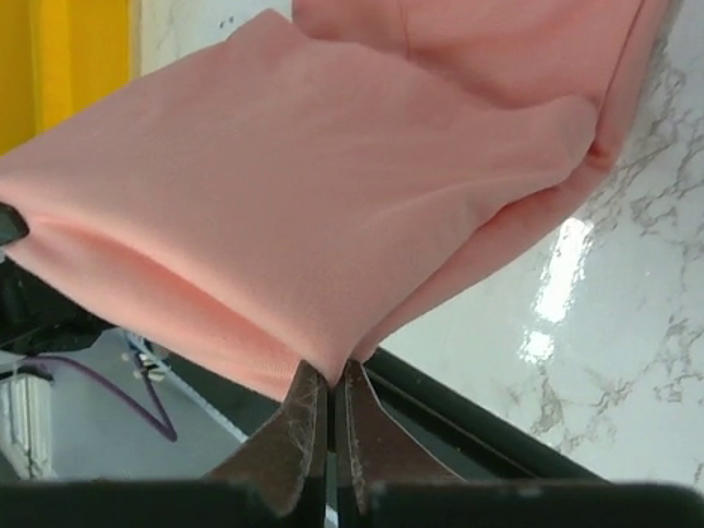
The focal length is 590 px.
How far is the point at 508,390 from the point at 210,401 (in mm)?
309

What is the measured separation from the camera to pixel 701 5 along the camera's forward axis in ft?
0.810

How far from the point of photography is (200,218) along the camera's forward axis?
0.195 meters

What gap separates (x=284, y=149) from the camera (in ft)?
0.781

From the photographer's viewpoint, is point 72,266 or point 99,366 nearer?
point 72,266

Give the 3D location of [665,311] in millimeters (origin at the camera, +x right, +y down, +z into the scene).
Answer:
(146, 22, 273)

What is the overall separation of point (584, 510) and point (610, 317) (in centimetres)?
28.3

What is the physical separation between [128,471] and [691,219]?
0.674m

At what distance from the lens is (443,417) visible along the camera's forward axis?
14.56 inches

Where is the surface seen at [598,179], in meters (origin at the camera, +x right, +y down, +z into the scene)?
(0.113, -0.039, 0.273)

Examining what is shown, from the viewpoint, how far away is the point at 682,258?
265 millimetres

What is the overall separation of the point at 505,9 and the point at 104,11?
1.254 feet

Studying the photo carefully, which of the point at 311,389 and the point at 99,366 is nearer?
the point at 311,389

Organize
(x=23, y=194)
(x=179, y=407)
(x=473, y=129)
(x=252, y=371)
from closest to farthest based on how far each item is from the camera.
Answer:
(x=252, y=371) < (x=23, y=194) < (x=473, y=129) < (x=179, y=407)

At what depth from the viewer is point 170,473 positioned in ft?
2.063

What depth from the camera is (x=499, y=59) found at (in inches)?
11.80

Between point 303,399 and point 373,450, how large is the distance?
1.06 inches

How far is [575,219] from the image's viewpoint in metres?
0.296

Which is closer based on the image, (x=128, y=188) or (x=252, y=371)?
(x=252, y=371)

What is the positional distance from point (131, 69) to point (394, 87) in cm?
36.0

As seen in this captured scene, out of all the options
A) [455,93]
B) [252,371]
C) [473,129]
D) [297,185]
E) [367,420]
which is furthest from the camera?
[455,93]

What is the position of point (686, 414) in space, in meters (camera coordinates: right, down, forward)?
(0.157, 0.071, 0.273)

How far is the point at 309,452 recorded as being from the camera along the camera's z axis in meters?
0.086
